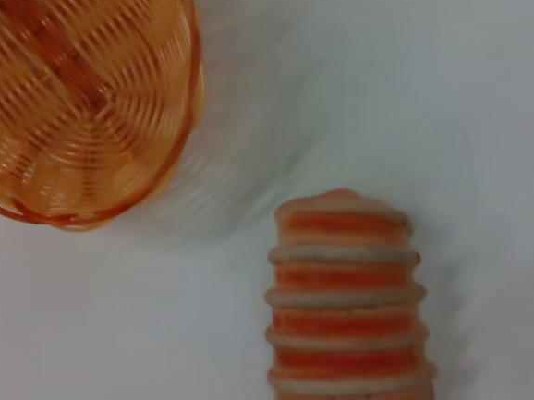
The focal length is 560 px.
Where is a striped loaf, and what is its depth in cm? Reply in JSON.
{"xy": [347, 334], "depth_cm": 19.5}
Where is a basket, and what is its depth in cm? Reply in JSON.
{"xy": [87, 78], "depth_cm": 24.0}
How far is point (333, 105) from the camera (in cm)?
24.3
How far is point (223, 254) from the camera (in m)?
0.239
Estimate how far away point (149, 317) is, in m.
0.238
